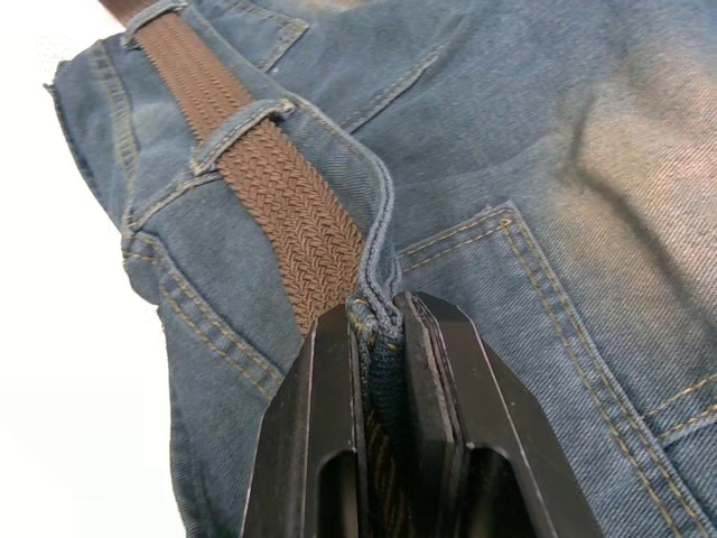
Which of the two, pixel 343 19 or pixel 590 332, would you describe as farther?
pixel 343 19

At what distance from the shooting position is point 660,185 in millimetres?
113

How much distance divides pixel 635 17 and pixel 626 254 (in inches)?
3.21

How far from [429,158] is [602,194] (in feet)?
0.167

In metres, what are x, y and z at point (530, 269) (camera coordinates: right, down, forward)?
(0.044, 0.001, 0.114)

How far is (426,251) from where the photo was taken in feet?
0.410

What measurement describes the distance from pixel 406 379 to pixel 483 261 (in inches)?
2.16

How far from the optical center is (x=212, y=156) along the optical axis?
13.8 cm

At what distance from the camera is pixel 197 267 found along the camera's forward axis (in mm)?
131

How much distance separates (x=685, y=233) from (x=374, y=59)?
0.122 meters

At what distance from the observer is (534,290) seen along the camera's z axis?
0.111 metres

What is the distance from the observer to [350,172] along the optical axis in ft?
0.408

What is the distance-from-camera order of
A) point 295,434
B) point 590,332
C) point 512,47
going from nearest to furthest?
point 295,434 < point 590,332 < point 512,47

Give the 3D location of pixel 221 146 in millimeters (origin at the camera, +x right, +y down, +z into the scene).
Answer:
(-43, -37, 138)

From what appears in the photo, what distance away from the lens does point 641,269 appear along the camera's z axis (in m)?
0.107

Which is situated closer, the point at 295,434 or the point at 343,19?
the point at 295,434

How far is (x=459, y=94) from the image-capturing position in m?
0.147

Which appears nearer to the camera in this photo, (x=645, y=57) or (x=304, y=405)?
(x=304, y=405)

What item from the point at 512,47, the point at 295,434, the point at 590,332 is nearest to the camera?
the point at 295,434

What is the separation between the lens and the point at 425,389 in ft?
0.212

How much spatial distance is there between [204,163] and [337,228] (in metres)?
0.056

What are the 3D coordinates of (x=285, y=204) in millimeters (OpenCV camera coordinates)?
(-20, -16, 122)

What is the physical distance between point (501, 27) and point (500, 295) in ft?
0.325
